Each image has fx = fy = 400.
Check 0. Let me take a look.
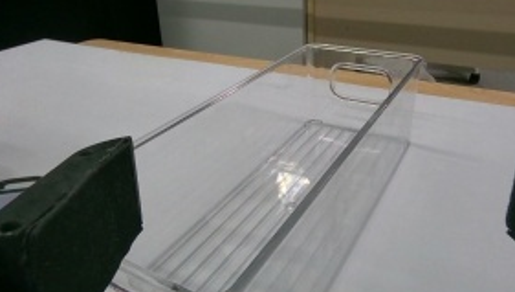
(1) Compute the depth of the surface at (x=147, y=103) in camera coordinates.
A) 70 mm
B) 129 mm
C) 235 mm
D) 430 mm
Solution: D) 430 mm
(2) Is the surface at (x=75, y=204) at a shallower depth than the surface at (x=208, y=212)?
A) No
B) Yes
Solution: B) Yes
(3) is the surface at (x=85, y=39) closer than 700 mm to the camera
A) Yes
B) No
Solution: B) No
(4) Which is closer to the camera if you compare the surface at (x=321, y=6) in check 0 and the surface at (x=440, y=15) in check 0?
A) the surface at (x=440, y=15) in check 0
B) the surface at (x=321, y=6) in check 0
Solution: A) the surface at (x=440, y=15) in check 0
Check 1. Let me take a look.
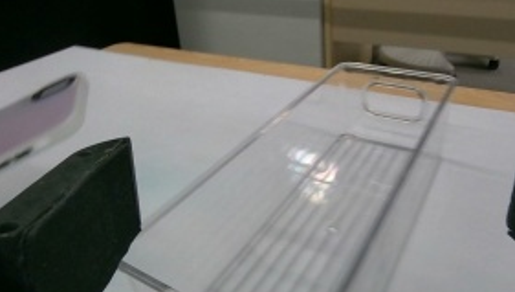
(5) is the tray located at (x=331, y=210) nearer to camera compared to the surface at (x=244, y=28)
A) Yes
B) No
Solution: A) Yes
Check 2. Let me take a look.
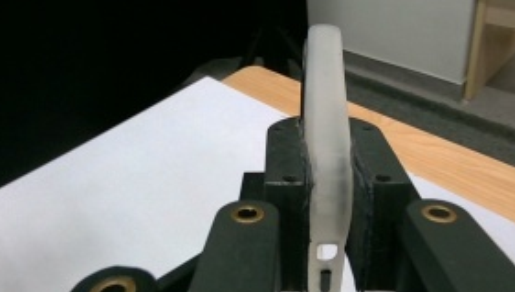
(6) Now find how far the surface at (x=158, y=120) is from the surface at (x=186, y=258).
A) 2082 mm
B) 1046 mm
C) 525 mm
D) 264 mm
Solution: D) 264 mm
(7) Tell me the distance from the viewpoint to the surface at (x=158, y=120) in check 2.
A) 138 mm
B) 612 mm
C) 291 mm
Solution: B) 612 mm
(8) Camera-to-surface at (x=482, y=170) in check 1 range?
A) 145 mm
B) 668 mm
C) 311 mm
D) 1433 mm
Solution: C) 311 mm
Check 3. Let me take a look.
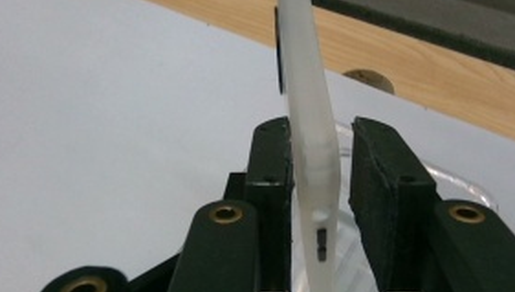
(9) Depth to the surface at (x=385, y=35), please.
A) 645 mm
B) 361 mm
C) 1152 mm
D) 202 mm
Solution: B) 361 mm
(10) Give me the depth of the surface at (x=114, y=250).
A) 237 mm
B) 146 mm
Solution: A) 237 mm
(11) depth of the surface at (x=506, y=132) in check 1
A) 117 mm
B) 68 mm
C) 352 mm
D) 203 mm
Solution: C) 352 mm
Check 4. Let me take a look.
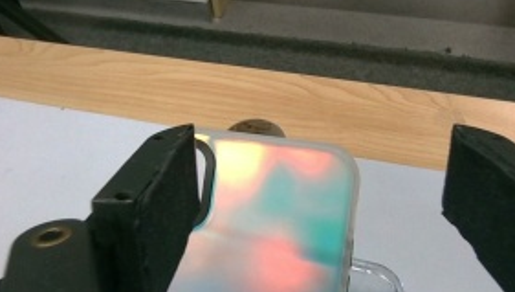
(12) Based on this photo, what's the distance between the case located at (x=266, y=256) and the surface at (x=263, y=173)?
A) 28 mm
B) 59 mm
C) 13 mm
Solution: A) 28 mm
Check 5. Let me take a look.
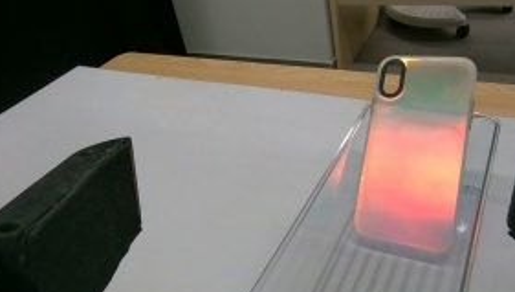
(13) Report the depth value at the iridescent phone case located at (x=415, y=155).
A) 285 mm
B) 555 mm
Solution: A) 285 mm
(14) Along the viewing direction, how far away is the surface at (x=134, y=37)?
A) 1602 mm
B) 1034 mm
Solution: A) 1602 mm
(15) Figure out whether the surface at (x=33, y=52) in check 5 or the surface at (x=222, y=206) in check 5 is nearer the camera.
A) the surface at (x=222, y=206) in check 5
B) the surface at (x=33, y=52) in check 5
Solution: A) the surface at (x=222, y=206) in check 5
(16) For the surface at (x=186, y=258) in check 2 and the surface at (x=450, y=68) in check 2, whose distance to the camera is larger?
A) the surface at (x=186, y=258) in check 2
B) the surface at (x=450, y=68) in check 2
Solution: B) the surface at (x=450, y=68) in check 2
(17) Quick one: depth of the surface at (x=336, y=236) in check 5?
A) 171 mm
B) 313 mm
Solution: B) 313 mm
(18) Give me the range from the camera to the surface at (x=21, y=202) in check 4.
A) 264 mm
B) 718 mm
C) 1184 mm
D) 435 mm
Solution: A) 264 mm
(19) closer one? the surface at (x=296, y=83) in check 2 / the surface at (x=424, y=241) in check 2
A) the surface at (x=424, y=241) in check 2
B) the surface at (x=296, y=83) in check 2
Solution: A) the surface at (x=424, y=241) in check 2
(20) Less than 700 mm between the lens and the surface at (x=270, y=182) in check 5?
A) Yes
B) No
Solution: A) Yes
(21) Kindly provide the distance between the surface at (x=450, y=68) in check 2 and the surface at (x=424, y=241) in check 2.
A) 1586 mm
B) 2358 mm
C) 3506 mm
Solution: A) 1586 mm
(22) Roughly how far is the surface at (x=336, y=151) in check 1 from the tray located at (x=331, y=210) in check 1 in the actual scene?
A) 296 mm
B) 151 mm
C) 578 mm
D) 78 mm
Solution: D) 78 mm
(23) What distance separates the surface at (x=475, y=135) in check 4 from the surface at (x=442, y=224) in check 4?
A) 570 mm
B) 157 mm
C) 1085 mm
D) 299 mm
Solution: B) 157 mm
